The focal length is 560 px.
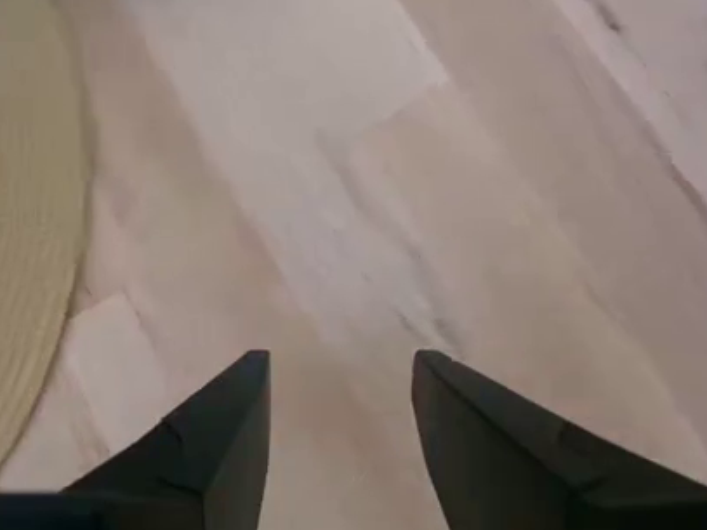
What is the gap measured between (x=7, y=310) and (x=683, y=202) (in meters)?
0.24

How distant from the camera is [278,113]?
208 mm

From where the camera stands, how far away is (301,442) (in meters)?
0.19

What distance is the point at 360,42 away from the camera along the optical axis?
0.21m

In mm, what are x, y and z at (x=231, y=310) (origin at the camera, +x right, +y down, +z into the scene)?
(-44, 16, 200)

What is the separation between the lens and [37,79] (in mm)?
214

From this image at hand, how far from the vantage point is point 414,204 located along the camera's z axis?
201 millimetres

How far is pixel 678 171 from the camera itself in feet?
0.65

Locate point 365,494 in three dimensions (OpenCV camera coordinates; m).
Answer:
(0.004, 0.077, 0.189)

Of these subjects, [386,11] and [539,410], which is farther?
[386,11]

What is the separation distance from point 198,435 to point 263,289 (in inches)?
5.26

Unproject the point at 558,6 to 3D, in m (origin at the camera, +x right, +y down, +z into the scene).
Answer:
(0.071, -0.090, 0.207)

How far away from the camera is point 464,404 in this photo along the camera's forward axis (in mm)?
84

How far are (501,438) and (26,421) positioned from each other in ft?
0.63

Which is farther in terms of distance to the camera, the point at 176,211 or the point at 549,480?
the point at 176,211

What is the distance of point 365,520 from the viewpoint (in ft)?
0.62

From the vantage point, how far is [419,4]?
0.21 metres

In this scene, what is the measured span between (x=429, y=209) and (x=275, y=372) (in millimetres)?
78

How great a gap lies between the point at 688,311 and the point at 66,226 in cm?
21.9

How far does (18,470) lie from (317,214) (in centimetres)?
14.7

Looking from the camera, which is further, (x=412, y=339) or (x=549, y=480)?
(x=412, y=339)
